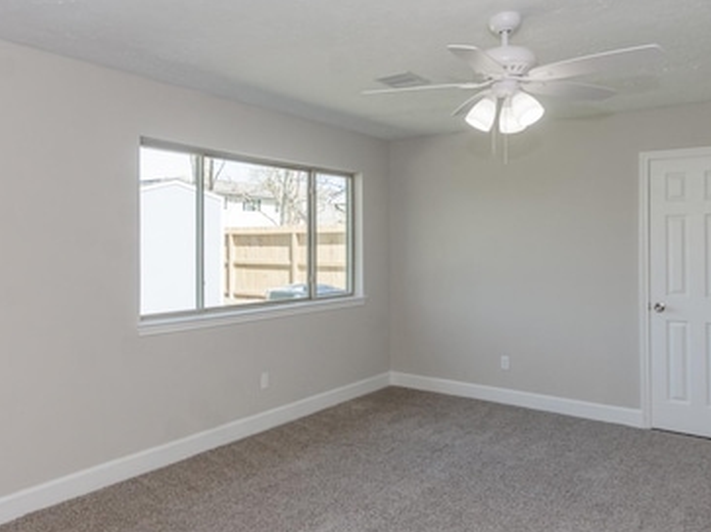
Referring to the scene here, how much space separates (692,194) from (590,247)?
80 centimetres

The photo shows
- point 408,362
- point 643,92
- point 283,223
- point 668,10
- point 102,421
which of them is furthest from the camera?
point 408,362

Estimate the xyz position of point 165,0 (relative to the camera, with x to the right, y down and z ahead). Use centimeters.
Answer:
(-79, -111, 268)

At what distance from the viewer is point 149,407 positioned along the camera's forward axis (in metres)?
3.97

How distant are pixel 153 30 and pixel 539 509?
3098 millimetres

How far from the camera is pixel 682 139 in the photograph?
483 cm

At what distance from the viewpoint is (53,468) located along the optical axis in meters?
3.46

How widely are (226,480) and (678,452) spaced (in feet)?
9.71

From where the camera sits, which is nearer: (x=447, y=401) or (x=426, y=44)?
(x=426, y=44)

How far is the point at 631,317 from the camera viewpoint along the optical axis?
5111 mm

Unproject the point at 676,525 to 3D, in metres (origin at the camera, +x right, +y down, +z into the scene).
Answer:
(1.58, 1.28, 3.35)

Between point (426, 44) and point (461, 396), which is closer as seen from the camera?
point (426, 44)

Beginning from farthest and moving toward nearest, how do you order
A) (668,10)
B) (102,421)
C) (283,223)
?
(283,223), (102,421), (668,10)

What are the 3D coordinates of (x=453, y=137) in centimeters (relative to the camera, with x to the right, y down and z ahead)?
(86, -115, 588)

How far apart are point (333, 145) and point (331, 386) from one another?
6.67 ft

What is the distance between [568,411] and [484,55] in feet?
12.0

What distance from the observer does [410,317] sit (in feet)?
20.4

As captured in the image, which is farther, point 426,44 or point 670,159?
point 670,159

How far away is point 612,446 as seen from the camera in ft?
15.0

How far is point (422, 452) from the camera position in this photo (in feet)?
14.4

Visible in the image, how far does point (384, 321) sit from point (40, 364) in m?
3.46

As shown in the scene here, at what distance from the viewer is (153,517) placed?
10.8ft

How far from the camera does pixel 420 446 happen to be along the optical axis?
4496 millimetres
